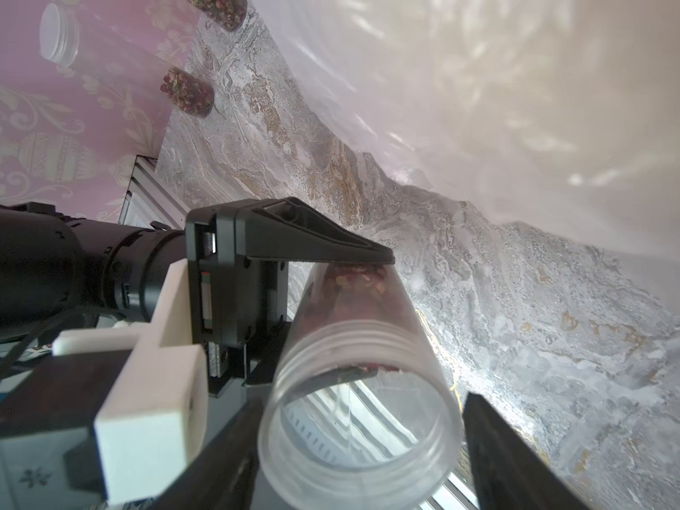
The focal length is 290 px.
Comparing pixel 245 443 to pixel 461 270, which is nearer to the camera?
pixel 245 443

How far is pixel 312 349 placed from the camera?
10.0 cm

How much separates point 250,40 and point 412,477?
51.6 centimetres

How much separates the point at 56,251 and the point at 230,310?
84mm

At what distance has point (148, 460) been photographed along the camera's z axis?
84 mm

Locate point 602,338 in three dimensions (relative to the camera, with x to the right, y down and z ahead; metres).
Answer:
(0.225, 0.066, 0.228)

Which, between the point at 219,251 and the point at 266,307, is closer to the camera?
the point at 219,251

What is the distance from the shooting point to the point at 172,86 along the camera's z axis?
1.458 feet

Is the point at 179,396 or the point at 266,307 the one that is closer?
the point at 179,396

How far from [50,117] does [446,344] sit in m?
0.67

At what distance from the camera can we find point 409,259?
1.033 ft

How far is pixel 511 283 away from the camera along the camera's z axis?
0.862 feet

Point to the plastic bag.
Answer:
[549, 88]

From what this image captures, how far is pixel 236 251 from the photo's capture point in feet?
0.48

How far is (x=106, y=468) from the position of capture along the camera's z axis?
0.08 meters

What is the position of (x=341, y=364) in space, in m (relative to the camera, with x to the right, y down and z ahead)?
(0.001, 0.032, 0.092)

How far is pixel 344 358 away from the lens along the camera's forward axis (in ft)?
0.30

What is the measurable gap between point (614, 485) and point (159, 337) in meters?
0.36
